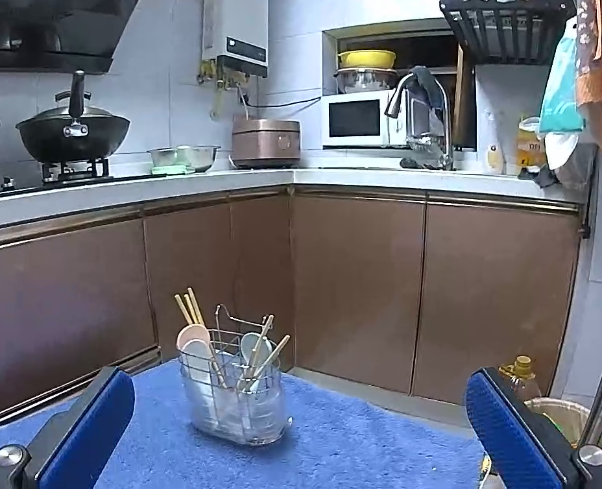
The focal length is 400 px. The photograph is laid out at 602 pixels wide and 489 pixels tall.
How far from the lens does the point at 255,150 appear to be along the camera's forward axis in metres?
1.627

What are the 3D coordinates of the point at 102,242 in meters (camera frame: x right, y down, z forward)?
(-0.394, -0.007, 0.724)

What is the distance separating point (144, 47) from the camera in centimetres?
133.9

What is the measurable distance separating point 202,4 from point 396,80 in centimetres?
95.3

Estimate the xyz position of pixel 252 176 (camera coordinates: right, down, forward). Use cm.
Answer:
(-13.8, -19.3, 111.2)

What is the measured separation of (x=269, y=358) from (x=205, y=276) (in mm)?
573

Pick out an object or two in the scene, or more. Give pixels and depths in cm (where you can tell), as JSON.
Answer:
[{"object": "oil bottle", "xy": [521, 373], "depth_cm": 87.3}, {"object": "white counter", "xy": [111, 194], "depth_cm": 72.3}, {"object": "bin", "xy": [559, 419]}, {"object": "microwave", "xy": [359, 120], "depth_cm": 167.6}]

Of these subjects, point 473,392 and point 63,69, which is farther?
point 63,69

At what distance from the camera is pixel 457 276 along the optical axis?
1071 mm

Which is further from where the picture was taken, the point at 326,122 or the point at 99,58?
the point at 326,122

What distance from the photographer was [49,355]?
626 mm

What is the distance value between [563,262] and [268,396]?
86.8cm

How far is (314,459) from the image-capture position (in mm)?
464

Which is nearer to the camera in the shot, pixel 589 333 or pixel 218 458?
pixel 218 458

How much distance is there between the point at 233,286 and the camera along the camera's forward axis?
1.103m

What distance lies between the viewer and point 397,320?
3.914 ft

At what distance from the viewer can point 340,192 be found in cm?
122.2

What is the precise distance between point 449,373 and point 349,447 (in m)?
0.758
